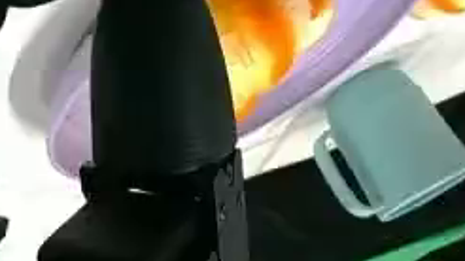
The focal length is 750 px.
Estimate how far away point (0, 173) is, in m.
0.381
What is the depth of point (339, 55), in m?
0.404
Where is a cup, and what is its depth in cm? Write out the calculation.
Location: (403, 157)
Opposite edges: (330, 186), (434, 108)
Size in the image = sqrt((434 - 330)^2 + (186 - 108)^2) = 130 px
Real size ≈ 9.4 cm
Depth = focal length * real size / size in the image = 750 * 9.4 / 130 = 54.2 cm
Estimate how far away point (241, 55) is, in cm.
28.6
